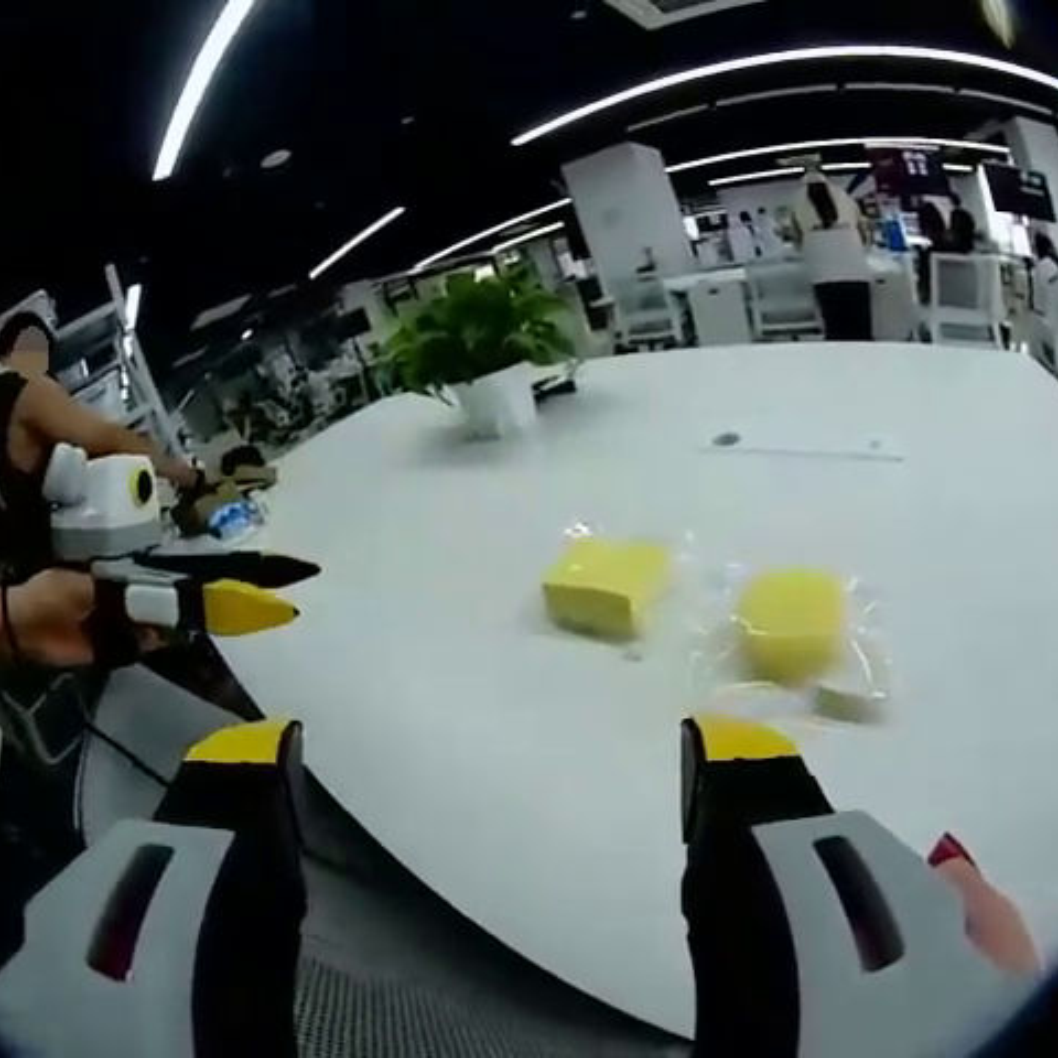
Operator: Does a tool sliding straight from the square block seen at [609, 585] to the rounder block seen at [799, 622] move toward the image's left edge?
Robot: no
Operator: If some code reports x(the square block seen at [609, 585]) < x(the thin strip seen at [818, 455]) for this photo, which way across the image, left or right, does its x-axis run?
Robot: right
Operator: Relative to the rounder block seen at [799, 622], does the thin strip seen at [818, 455] belong to the background or the foreground of the shot?
Robot: the background
